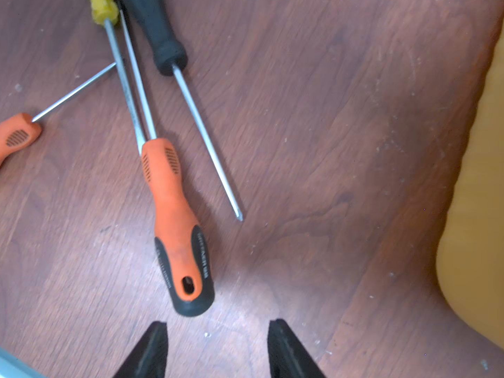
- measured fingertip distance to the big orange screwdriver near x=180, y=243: 0.05 m
